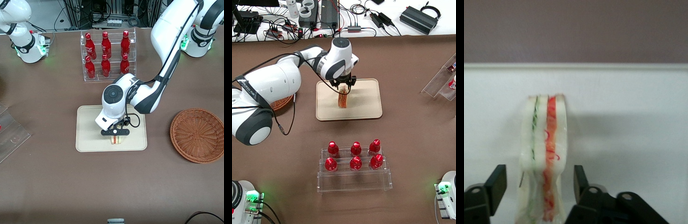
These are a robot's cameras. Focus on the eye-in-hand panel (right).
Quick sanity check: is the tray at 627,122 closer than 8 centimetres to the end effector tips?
No.
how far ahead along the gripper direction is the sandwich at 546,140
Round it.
Still 3 centimetres.
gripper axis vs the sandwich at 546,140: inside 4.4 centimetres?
Yes.
